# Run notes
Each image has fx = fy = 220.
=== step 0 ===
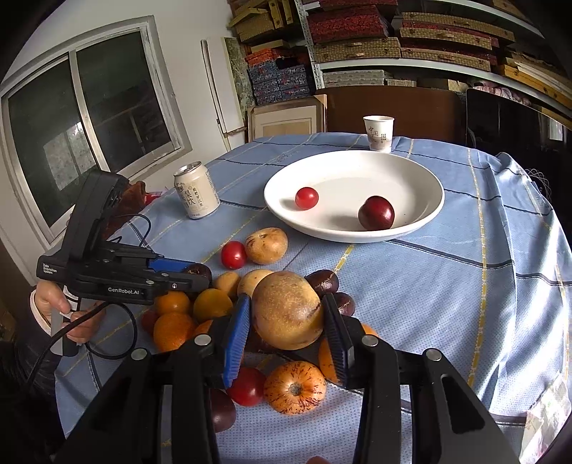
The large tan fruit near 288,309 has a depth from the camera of 4 inches.
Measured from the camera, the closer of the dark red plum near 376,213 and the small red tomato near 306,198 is the dark red plum.
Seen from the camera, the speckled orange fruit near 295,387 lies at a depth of 5 inches.
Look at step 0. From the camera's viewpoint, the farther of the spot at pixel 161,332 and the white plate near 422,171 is the white plate near 422,171.
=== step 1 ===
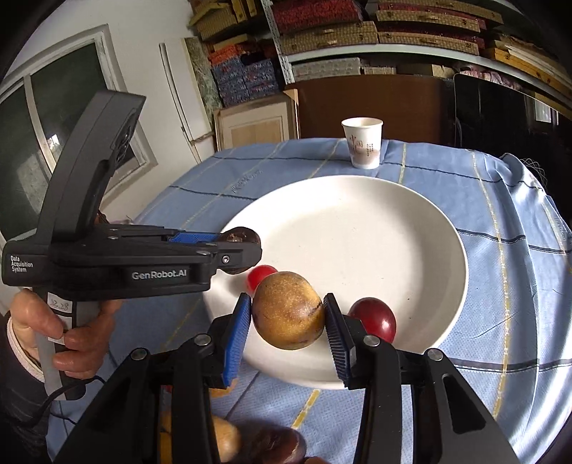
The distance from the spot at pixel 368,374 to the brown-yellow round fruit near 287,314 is 2 inches.
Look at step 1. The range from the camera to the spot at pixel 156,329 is 8 inches.
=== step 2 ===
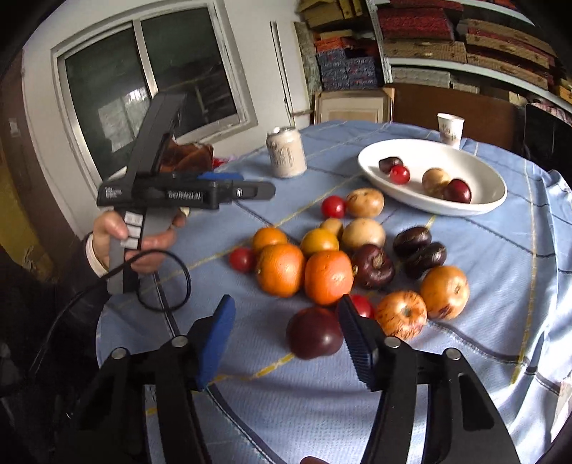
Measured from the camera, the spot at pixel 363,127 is 24 inches away.
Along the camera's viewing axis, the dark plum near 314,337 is 5 inches out.
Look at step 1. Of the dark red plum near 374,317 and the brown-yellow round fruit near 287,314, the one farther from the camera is the dark red plum.
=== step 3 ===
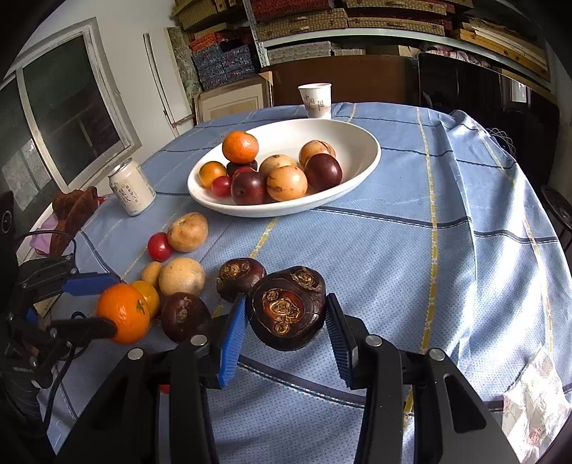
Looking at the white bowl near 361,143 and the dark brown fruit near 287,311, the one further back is the white bowl.
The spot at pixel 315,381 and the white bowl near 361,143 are 11 inches apart.
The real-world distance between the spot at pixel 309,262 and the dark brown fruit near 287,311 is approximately 3 inches.
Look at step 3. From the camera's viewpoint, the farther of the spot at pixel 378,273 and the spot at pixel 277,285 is the spot at pixel 378,273.
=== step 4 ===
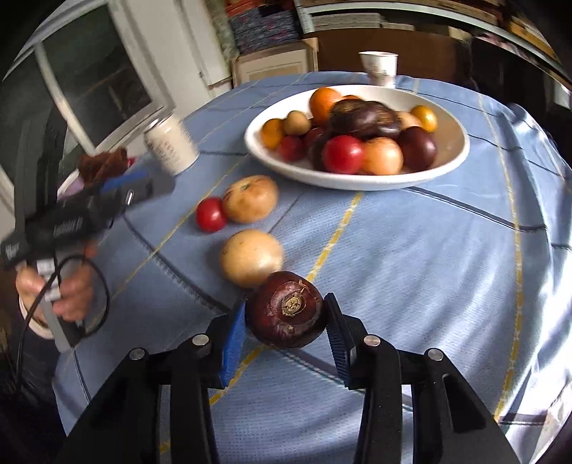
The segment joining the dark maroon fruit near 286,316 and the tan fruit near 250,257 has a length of 2 inches.
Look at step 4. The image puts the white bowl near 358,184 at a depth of 6 inches.
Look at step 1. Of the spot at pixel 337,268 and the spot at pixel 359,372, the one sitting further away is the spot at pixel 337,268.
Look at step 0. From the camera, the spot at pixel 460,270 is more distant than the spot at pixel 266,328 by 3 inches.
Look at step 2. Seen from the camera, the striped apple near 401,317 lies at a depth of 5 inches.
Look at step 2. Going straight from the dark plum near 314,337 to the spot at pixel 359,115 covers 60 inches.
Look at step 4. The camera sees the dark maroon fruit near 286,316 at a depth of 4 inches.
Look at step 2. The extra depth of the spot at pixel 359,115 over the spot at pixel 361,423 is 46 inches.
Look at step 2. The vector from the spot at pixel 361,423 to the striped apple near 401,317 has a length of 3 inches.
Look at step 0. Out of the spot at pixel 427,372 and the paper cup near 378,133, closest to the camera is the spot at pixel 427,372.
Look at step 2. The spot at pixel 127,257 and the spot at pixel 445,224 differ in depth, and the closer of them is the spot at pixel 127,257.
